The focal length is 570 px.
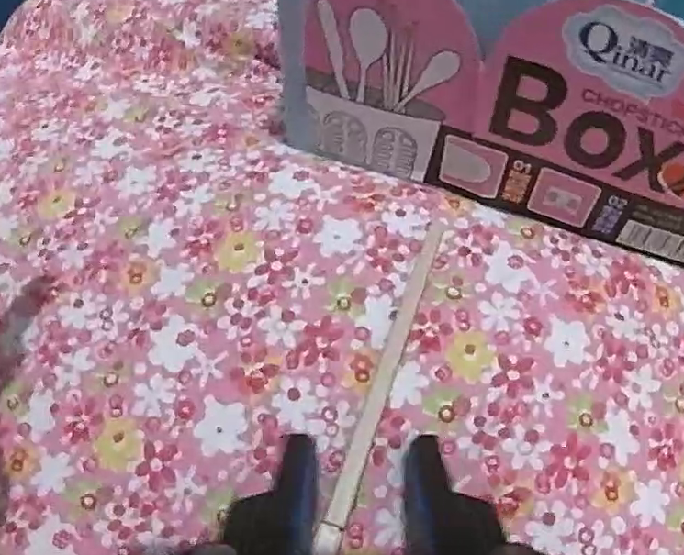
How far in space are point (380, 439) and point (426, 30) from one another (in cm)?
10.1

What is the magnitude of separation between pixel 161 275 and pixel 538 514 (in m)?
0.12

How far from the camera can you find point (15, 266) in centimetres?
15.6

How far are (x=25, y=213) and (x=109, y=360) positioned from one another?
2.74 inches

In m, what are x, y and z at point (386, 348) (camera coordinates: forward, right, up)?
(0.139, 0.011, -0.018)

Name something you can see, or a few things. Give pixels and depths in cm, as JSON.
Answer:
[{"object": "blue utensil box", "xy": [548, 41], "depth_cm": 11.9}, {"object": "floral desk", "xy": [677, 453], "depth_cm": 12.1}]

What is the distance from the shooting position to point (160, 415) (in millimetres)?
130

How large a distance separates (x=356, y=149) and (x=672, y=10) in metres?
0.10

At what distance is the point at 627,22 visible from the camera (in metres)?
0.11

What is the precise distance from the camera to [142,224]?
0.538ft

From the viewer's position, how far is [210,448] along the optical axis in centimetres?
12.5

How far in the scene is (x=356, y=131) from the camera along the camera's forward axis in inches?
6.66

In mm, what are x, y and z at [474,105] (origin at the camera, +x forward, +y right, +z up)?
(144, 35, 46)

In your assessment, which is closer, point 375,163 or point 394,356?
point 394,356

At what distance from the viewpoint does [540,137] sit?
141 millimetres

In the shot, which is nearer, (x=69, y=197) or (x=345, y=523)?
(x=345, y=523)

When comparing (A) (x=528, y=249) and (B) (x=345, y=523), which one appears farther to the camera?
(A) (x=528, y=249)

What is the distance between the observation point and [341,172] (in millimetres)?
173
